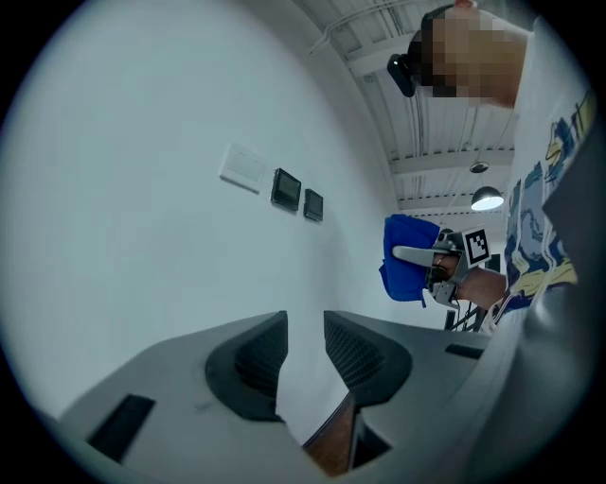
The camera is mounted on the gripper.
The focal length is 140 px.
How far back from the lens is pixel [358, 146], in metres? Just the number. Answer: 0.853
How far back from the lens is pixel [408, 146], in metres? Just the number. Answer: 1.637
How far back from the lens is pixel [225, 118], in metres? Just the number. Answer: 0.226
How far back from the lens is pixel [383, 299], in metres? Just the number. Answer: 1.118
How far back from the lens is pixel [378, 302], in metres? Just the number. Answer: 0.967
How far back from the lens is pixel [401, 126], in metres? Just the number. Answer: 1.331
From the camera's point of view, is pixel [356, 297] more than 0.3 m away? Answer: Yes
